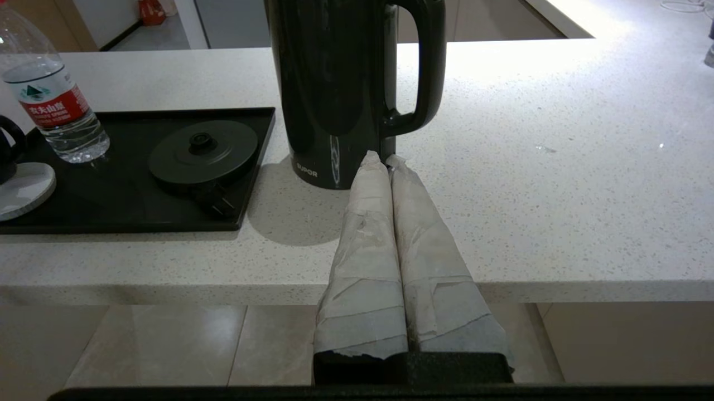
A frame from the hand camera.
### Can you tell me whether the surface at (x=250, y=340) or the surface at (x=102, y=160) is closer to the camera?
the surface at (x=102, y=160)

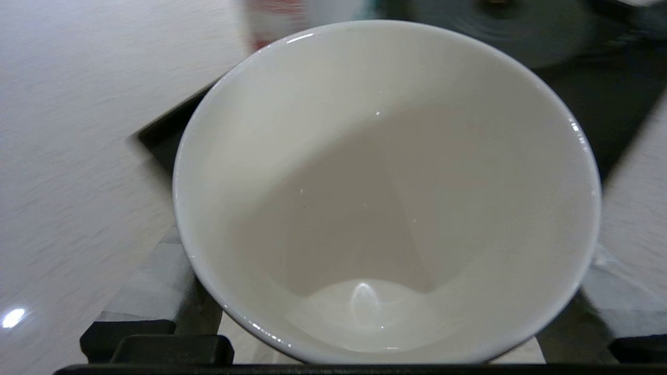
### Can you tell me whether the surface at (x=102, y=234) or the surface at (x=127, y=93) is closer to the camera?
the surface at (x=102, y=234)

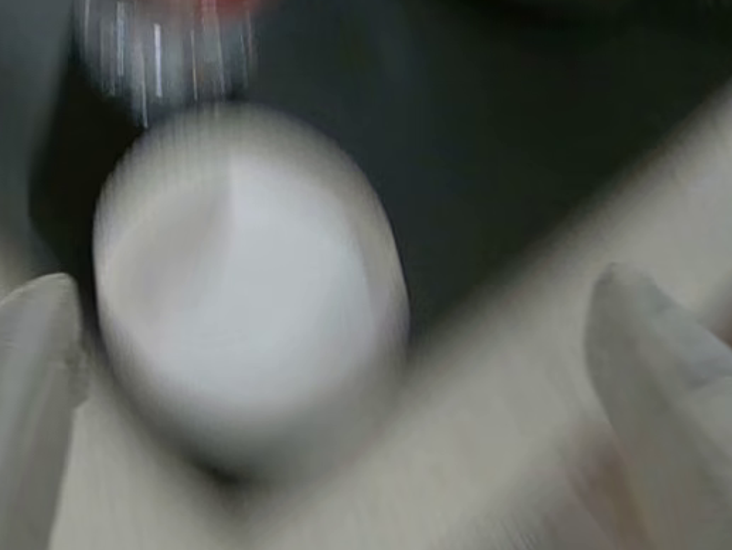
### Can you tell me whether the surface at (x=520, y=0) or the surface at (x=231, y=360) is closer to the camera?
the surface at (x=231, y=360)

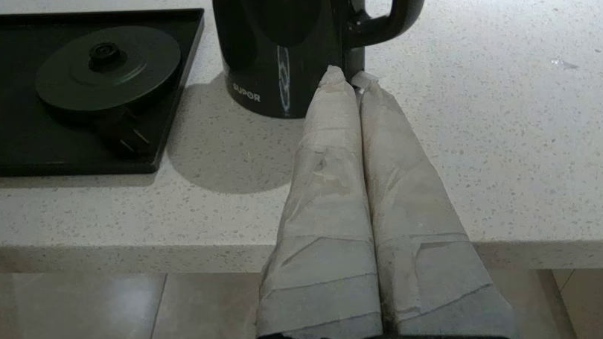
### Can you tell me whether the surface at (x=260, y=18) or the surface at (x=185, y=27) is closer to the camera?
the surface at (x=260, y=18)

